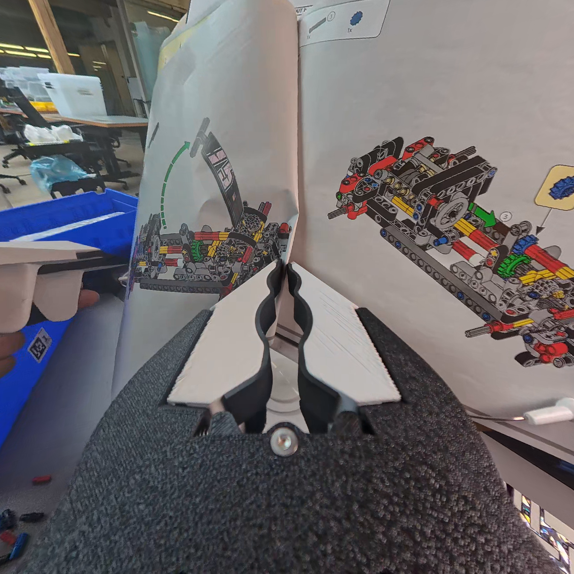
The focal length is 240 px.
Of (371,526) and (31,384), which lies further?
(31,384)

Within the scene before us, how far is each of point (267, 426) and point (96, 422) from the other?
19.8cm

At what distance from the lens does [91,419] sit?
279 mm

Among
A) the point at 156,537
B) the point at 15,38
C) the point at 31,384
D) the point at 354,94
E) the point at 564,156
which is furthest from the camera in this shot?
the point at 15,38

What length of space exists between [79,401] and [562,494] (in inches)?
20.87

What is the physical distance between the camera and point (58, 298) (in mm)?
214

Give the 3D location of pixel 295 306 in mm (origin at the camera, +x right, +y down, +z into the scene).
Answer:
(4, 9, 116)

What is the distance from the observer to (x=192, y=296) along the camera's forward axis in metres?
0.168

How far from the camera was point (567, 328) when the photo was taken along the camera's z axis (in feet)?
0.348

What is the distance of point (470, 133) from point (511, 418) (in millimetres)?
133

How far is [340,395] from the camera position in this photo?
0.214 feet

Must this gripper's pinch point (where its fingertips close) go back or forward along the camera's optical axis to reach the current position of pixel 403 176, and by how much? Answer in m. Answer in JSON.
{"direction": "back", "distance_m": 0.026}

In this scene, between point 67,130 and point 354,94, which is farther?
point 67,130

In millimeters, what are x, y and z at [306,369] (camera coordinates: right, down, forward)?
(6, 24, 71)

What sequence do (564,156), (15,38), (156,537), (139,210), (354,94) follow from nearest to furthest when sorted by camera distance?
(156,537) → (564,156) → (354,94) → (139,210) → (15,38)

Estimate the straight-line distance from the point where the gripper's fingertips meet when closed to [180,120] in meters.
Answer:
0.132

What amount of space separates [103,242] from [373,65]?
56.5cm

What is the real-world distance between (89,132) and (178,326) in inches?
144.93

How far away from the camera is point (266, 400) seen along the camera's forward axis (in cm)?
7.8

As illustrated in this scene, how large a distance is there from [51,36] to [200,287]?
6087 mm

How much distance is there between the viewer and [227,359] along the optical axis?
0.075 m

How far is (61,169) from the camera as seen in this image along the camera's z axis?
1868mm

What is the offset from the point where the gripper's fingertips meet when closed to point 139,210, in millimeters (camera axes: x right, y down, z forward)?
(-119, -47, 42)

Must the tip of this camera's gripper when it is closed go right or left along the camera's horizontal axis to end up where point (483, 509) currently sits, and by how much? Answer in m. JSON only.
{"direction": "right", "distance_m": 0.037}

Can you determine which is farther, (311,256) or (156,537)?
(311,256)

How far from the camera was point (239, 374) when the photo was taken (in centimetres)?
7.0

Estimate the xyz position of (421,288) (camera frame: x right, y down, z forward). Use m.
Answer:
(0.072, 0.001, 0.130)
